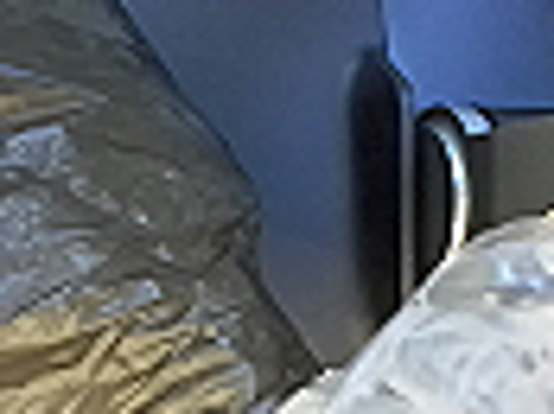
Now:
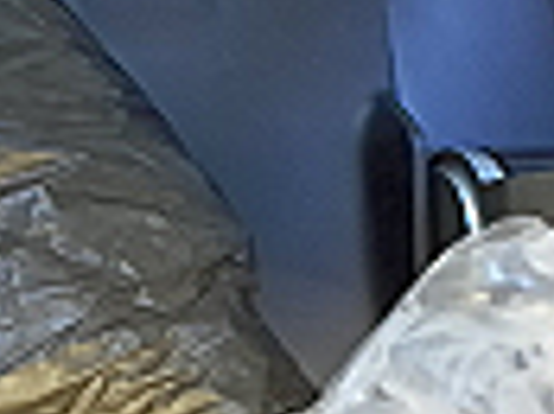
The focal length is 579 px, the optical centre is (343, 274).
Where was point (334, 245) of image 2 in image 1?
[320, 198]
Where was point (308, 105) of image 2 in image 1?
[297, 56]
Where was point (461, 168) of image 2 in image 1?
[449, 123]
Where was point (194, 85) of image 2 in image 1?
[179, 32]
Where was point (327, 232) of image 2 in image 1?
[314, 185]
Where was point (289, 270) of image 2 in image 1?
[274, 223]
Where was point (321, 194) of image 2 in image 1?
[308, 147]
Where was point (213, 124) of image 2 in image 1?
[199, 72]
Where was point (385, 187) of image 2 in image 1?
[373, 142]
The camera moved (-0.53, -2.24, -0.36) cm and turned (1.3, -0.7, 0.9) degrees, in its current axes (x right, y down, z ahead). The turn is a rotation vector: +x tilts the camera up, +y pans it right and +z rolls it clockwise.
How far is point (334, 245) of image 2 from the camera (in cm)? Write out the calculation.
In image 1: (320, 198)
Lens distortion: small
Without the rotation = (320, 198) rotated by (-1.3, 0.7, -0.9) degrees = (326, 212)
Disparity in y = 212 - 245 = -33 px
Pixels from centre = 212 - 274 = -62 px
Depth = (focal length * move down - pixels from centre * move ahead) / disparity = (579 * (-2.24) - (-62) * (-0.36)) / (-33) = (-1296.96 - 22.32) / (-33) = -1319.28 / (-33) = 40.0 cm
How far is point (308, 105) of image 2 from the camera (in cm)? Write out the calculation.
In image 1: (297, 56)
Lens distortion: small
Without the rotation = (297, 56) rotated by (-1.3, 0.7, -0.9) degrees = (301, 72)
Disparity in y = 72 - 105 = -33 px
Pixels from centre = 72 - 274 = -202 px
Depth = (focal length * move down - pixels from centre * move ahead) / disparity = (579 * (-2.24) - (-202) * (-0.36)) / (-33) = (-1296.96 - 72.72) / (-33) = -1369.68 / (-33) = 41.5 cm
